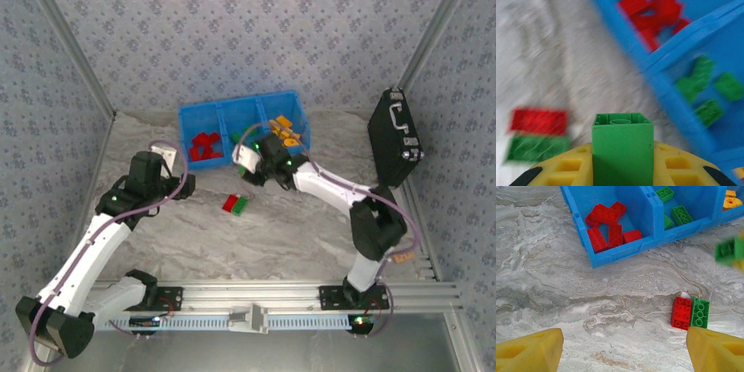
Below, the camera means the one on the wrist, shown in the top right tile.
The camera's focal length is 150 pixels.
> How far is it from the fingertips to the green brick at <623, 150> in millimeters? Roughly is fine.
23 mm
